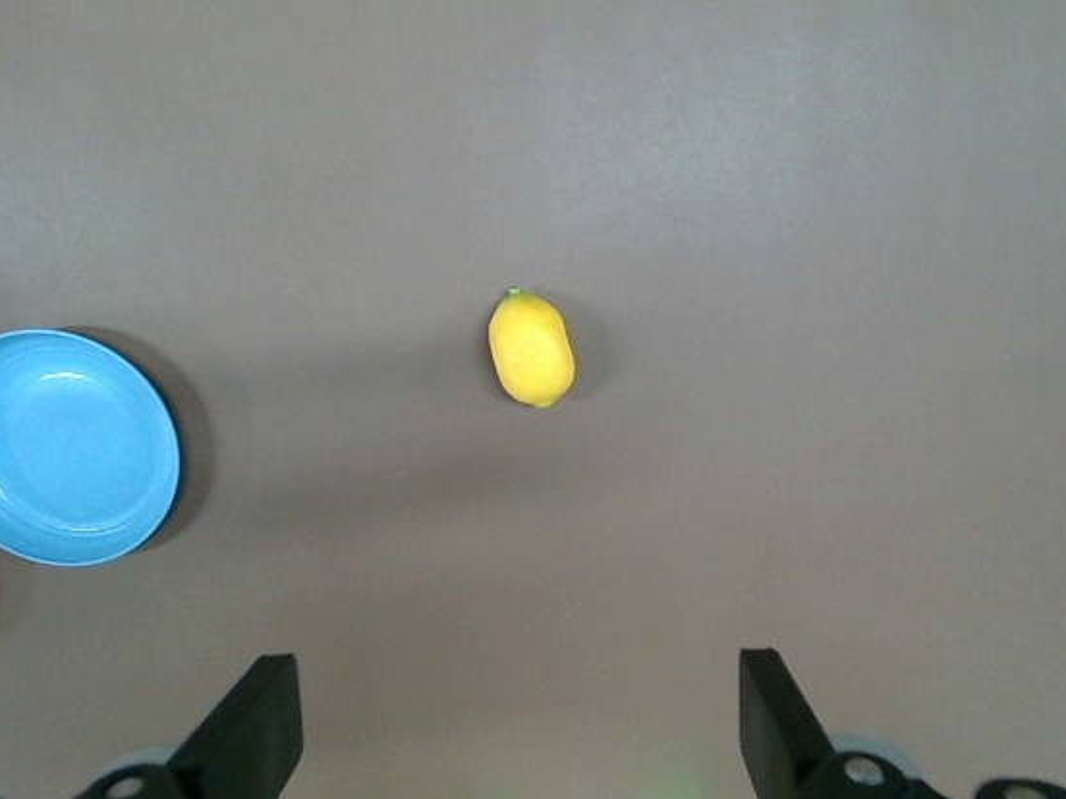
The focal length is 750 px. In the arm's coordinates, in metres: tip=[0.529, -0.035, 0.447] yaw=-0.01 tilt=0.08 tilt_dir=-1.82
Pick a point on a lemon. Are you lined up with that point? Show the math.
Lemon: pixel (533, 358)
Going straight down, the gripper lands at: (560, 364)
Offset right in the picture ≈ -0.019 m
Offset up in the picture ≈ 0.005 m
Picture right, in the arm's axes = (cos(yaw), sin(yaw)) = (cos(-0.01), sin(-0.01)) = (1.000, -0.010)
Picture up, in the arm's axes = (-sin(yaw), cos(yaw)) = (0.010, 1.000)
Move = offset right * picture right + offset up * picture up = -0.019 * (1.000, -0.010) + 0.005 * (0.010, 1.000) = (-0.019, 0.005) m
Goal = tip + move = (0.529, -0.035) + (-0.019, 0.005) = (0.510, -0.030) m
Distance to move = sqrt((-0.019)^2 + 0.005^2) = 0.01965 m
Lined up (within 0.02 m)? 0.01965 < 0.02, so yes
